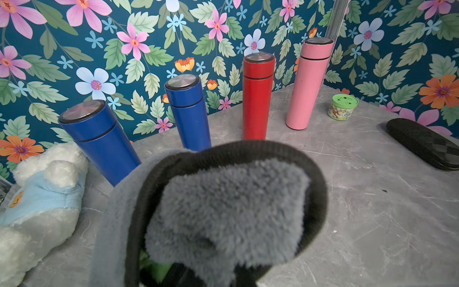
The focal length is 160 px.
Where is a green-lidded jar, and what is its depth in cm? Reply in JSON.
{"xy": [345, 102], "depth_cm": 49.4}
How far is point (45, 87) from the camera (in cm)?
39.3
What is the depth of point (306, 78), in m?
0.399
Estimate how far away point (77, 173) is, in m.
0.313
